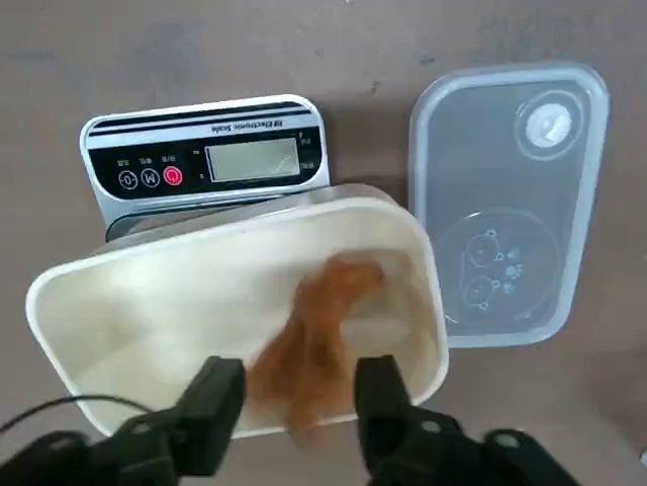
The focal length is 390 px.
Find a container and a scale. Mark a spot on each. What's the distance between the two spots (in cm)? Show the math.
Container: at (506, 139), depth ≈ 23.8 cm
Scale: at (165, 166), depth ≈ 23.5 cm
Difference across the image ≈ 20.9 cm
Depth difference = 23.8 - 23.5 = 0.3 cm
Total distance = √(difference across the image² + depth difference²) = √(20.9² + 0.3²) = 20.9 cm
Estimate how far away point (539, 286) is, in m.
0.277
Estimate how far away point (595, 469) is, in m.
0.349
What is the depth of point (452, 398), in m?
0.322
